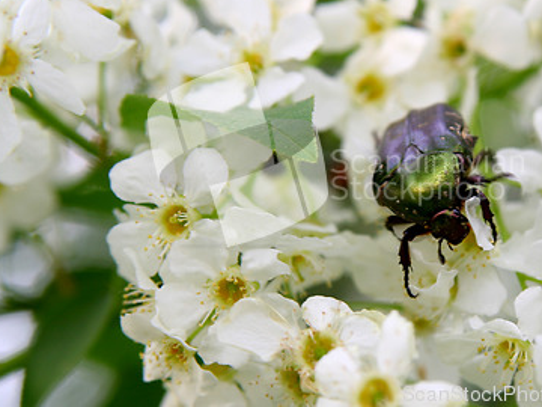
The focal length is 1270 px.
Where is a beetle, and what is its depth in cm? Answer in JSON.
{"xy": [429, 180], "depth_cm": 11.3}
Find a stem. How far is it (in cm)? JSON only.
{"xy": [53, 121], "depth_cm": 11.8}
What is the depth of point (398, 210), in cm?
11.4
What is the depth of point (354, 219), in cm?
12.5
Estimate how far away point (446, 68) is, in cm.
13.5
